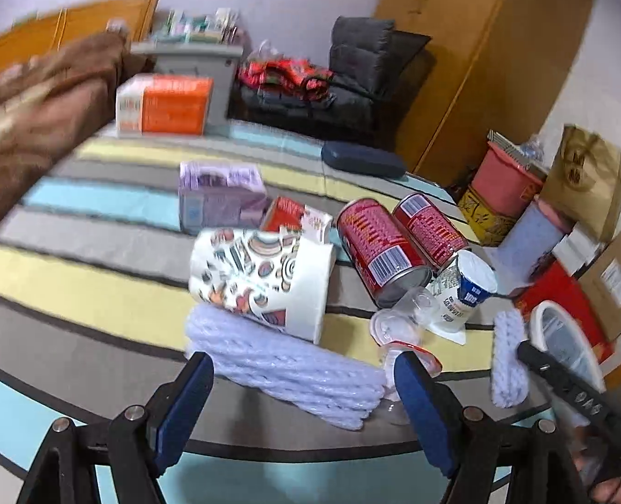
1. How far is the spot at (395,370) from the spot at (249,482), in inches?
3.6
2. Tell me which of the spot at (449,429) and the spot at (442,280) sits nearer to the lens.
spot at (449,429)
3. The spot at (70,196) or the spot at (249,482): which one is nearer the camera?
spot at (249,482)
4. Tell me the distance from the viewpoint to the spot at (184,416). Answer in inches.
2.9
